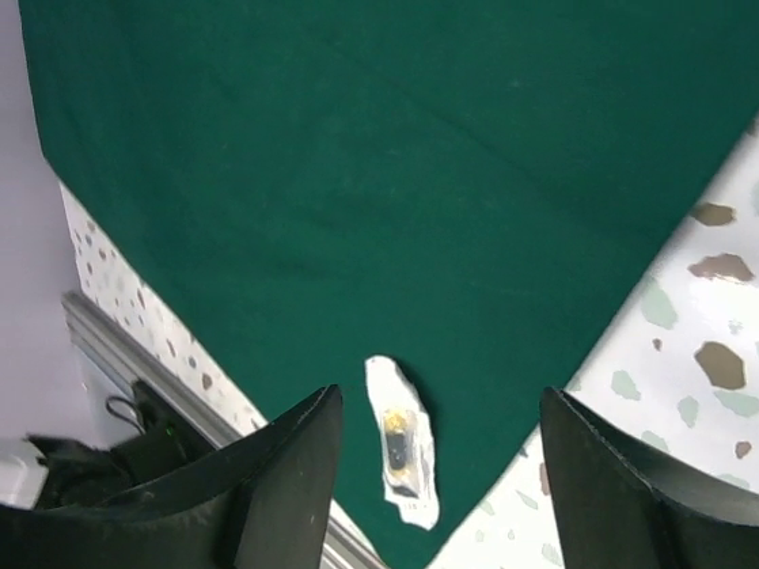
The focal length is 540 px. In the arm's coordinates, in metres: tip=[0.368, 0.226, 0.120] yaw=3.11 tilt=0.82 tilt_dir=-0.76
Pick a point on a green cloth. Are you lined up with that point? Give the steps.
Green cloth: pixel (439, 186)
Going straight down, the gripper lands at: (598, 305)
Error right in the picture ≈ -0.084 m
Error up in the picture ≈ 0.043 m
Picture right, in the arm's axes = (cos(yaw), sin(yaw)) = (cos(3.11), sin(3.11)) = (-1.000, 0.032)
Picture up, in the arm's axes = (-sin(yaw), cos(yaw)) = (-0.032, -1.000)
Move = error right × picture right + error up × picture up = -0.084 × (-1.000, 0.032) + 0.043 × (-0.032, -1.000) = (0.083, -0.046) m
Goal = tip + move = (0.368, 0.226) + (0.083, -0.046) = (0.451, 0.180) m
Distance to move = √(0.083² + (-0.046)²) = 0.095 m
Lined up (within 0.02 m)? 0.095 ≥ 0.02, so no
